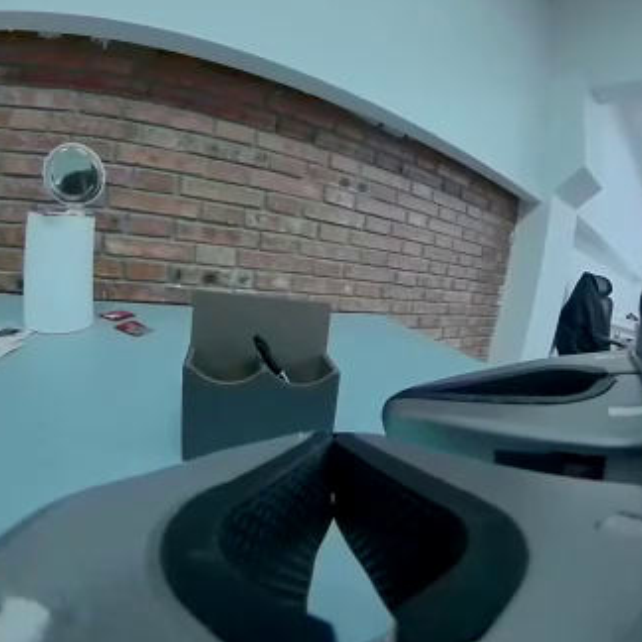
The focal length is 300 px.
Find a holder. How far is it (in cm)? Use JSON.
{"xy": [258, 391], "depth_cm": 27.3}
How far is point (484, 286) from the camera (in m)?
1.376
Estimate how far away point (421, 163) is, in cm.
103.3
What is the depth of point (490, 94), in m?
0.979
